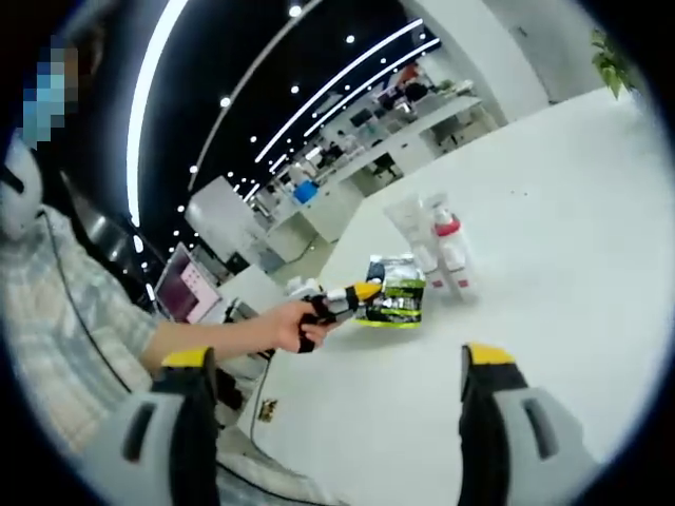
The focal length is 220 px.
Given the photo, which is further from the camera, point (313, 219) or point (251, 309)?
point (313, 219)

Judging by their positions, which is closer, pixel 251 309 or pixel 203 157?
pixel 251 309

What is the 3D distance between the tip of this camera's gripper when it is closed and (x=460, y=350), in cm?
22.3

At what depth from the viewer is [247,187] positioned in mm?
4934

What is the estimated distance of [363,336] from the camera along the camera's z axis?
42.0 cm

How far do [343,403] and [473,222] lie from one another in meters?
0.456

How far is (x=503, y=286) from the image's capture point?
0.894 ft

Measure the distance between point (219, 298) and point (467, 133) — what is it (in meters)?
3.959

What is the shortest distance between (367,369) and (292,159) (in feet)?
18.812

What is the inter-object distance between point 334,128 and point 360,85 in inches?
54.40

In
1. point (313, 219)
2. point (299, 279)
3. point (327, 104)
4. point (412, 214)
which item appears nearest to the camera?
point (412, 214)

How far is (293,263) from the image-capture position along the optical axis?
397.6cm

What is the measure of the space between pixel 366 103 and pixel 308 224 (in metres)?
3.557

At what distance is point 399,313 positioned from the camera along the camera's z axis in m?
0.351

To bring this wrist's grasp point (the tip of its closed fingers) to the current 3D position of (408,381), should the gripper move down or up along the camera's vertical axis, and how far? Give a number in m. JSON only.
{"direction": "down", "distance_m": 0.138}

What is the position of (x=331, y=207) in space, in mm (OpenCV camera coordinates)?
(-81, -575, 2871)

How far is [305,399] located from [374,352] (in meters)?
0.177

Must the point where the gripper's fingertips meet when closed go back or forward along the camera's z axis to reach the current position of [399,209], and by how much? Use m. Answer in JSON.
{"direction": "forward", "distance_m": 0.182}

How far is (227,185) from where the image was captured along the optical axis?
4.404 m

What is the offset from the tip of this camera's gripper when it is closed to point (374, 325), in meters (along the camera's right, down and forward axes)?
(0.052, 0.072, 0.234)

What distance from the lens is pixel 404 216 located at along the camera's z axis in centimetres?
31.1

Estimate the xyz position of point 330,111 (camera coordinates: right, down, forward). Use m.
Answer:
(-0.189, -3.680, 4.991)

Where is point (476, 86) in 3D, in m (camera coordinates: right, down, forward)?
(1.693, -2.009, 1.730)

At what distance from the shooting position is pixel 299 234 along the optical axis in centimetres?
393.9

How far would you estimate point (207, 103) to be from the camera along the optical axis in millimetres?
2206

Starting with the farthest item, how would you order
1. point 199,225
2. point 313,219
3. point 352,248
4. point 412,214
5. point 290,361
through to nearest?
point 199,225
point 313,219
point 352,248
point 290,361
point 412,214

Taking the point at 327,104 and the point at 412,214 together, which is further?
the point at 327,104
